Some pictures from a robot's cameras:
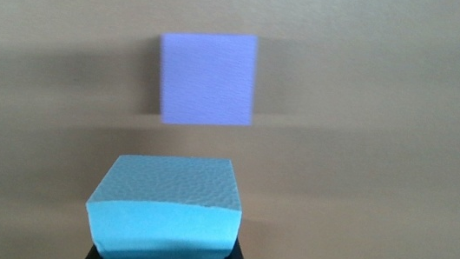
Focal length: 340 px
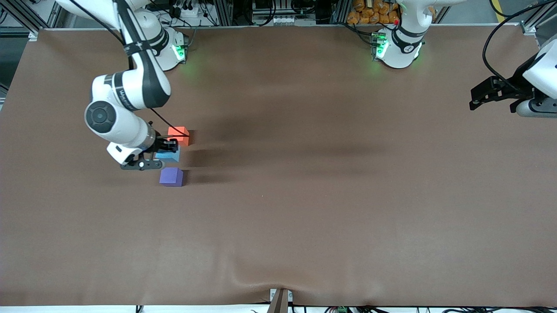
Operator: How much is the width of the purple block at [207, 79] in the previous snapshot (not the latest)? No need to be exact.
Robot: 6 cm
